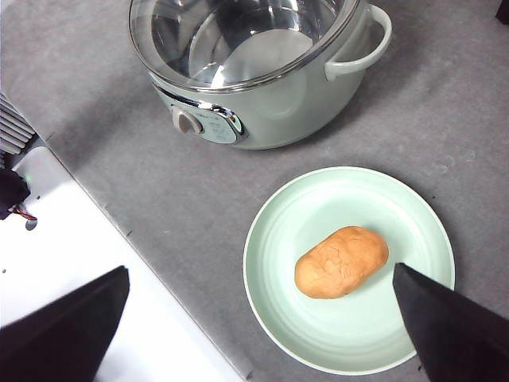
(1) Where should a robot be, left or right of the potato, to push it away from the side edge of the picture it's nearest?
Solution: Right
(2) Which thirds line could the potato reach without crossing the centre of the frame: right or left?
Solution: Right
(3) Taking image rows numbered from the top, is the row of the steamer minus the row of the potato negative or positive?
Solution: Negative
